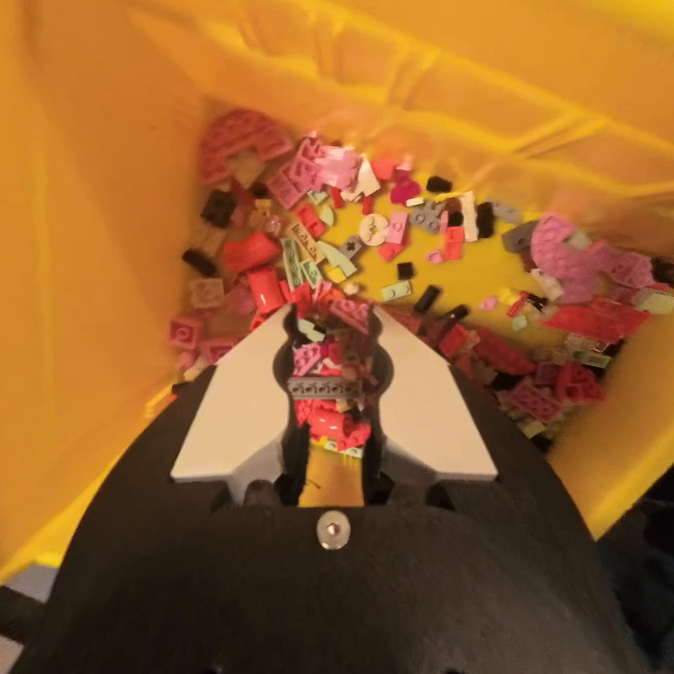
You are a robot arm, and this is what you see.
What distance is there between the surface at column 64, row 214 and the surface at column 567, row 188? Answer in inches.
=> The distance separating the surface at column 64, row 214 and the surface at column 567, row 188 is roughly 7 inches.
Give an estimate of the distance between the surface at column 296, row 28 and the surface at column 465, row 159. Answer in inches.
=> The 3D distance between the surface at column 296, row 28 and the surface at column 465, row 159 comes to 3 inches.
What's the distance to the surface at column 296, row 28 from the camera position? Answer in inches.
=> The z-distance from the camera to the surface at column 296, row 28 is 3 inches.
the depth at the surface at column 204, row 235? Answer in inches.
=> From where the picture was taken, the surface at column 204, row 235 is about 6 inches away.
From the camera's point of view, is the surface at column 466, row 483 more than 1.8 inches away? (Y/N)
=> Y.
